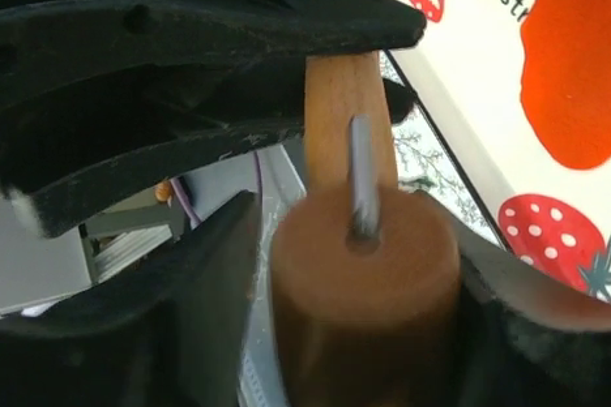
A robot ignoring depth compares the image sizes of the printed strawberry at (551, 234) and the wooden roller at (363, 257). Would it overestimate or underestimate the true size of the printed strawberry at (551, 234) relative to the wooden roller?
underestimate
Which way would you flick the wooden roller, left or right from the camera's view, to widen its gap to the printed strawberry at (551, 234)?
left
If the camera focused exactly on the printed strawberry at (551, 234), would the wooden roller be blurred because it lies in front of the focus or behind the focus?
in front of the focus
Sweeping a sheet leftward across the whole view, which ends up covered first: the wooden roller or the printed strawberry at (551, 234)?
the printed strawberry
